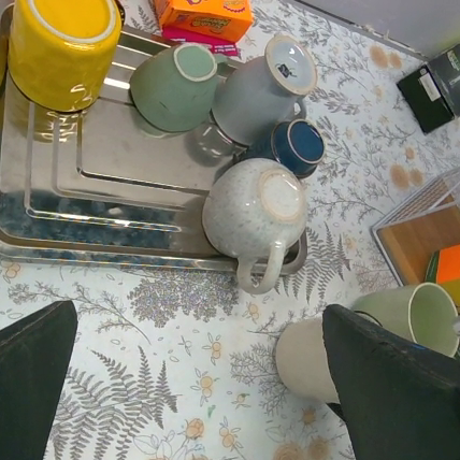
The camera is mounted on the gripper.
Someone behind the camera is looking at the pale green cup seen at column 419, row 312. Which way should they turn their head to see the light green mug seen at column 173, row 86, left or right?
Left.
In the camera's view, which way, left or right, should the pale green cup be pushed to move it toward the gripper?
Left.
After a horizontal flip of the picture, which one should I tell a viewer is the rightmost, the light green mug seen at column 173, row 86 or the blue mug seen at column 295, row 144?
The light green mug.
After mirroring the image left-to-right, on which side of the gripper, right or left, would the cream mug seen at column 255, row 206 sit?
Left.
